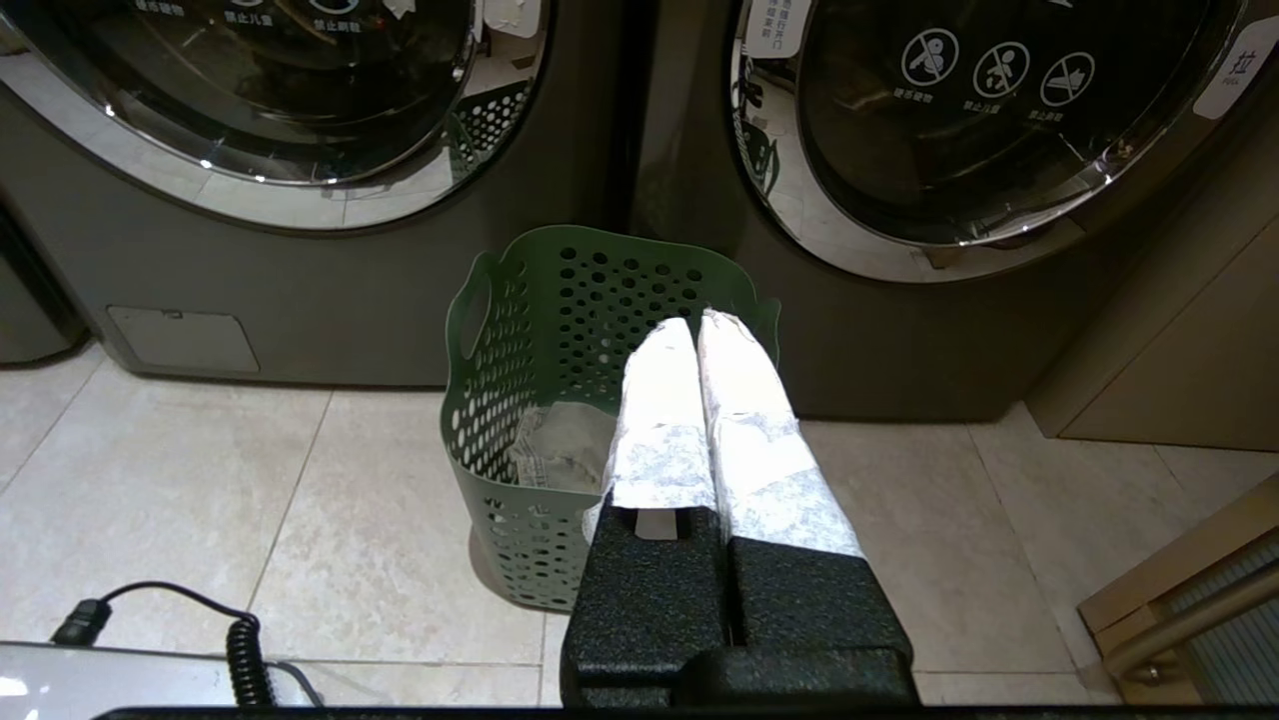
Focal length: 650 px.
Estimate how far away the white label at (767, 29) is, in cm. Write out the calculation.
Real span ≈ 5.5 cm
Endpoints: (745, 29), (803, 29)
Span in pixels = 803 - 745 = 58 px
Depth = focal length × real span / span in pixels = 650 × 5.5 / 58 = 61.6 cm
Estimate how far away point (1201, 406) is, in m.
1.071
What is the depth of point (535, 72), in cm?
67.3
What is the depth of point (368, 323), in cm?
89.1
